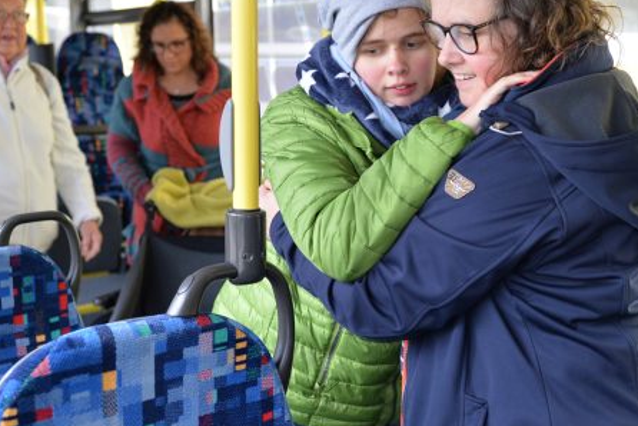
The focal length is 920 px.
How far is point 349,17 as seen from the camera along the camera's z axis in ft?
4.93

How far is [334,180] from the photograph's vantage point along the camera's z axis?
4.41 ft

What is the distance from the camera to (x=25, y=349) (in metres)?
1.66

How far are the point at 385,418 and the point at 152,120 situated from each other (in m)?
2.14

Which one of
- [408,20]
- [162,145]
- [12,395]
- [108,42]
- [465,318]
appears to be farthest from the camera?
[108,42]

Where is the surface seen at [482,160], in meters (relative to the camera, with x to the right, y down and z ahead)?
(0.21, -0.07, 1.15)

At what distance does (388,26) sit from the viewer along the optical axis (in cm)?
150

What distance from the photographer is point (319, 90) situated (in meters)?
1.51

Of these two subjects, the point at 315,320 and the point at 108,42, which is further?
the point at 108,42

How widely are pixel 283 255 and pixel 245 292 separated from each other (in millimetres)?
274

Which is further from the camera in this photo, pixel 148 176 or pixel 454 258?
pixel 148 176

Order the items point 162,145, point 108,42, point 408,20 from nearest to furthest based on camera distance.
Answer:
point 408,20, point 162,145, point 108,42

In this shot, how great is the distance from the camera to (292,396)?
1595mm

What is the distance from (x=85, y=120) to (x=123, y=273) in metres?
0.98

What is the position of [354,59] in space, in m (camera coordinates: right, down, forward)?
(0.06, -0.25, 1.51)

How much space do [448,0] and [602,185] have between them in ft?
1.15

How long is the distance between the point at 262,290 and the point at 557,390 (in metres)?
0.62

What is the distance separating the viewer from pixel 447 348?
4.05ft

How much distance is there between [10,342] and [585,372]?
1007 mm

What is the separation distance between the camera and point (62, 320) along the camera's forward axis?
1.70 m

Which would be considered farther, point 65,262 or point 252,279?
point 65,262

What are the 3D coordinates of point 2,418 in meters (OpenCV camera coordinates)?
(-0.33, 0.22, 0.99)

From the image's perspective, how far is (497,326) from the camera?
119cm
